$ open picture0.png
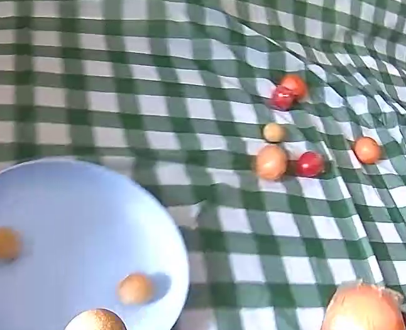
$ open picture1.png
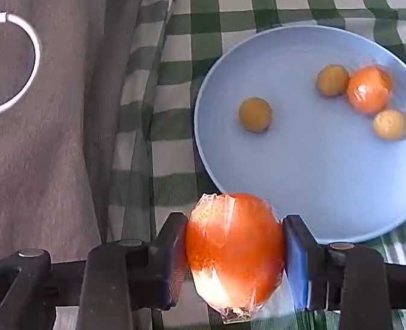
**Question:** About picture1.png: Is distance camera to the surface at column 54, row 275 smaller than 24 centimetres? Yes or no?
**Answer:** Yes

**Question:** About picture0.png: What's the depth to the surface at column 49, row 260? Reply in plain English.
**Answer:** Depth: 36.2 centimetres.

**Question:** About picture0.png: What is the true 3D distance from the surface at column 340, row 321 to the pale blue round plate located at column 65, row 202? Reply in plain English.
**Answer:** My estimate is 28.4 centimetres.

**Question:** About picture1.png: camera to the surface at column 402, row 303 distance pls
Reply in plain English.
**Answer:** 9.1 centimetres or so.

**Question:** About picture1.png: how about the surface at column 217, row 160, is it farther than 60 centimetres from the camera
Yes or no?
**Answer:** No

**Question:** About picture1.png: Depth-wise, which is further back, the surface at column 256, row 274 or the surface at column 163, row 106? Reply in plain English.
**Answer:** The surface at column 163, row 106 is deeper.

